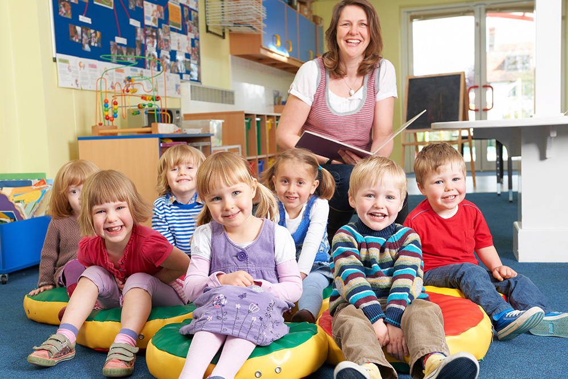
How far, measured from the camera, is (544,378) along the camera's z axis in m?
1.18

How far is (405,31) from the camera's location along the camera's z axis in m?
6.94

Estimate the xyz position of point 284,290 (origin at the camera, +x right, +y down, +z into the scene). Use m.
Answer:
(0.00, 0.26, 1.27)

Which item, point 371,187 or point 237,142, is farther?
point 237,142

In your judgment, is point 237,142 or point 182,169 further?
point 237,142

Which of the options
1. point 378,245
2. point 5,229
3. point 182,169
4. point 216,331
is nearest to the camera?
point 216,331

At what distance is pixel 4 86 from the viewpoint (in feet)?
8.95

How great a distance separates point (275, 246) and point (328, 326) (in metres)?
0.26

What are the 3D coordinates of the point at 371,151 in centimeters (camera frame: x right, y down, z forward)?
(36, -16, 205)

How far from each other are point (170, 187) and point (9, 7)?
5.34 ft

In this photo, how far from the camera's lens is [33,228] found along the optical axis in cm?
243

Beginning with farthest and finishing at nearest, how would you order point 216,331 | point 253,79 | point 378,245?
point 253,79 > point 378,245 > point 216,331

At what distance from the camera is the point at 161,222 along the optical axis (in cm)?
190

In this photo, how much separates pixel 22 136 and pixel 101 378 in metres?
2.01

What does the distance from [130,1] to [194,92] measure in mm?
885

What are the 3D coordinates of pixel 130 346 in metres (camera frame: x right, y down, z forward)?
(-0.41, 0.42, 1.31)

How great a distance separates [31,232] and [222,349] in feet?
5.65

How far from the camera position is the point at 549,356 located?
4.26 feet

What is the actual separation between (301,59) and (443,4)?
7.76ft

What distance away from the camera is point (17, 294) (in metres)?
2.10

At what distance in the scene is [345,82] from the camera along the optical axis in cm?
208

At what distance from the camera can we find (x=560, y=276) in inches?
79.7

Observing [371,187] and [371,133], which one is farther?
[371,133]
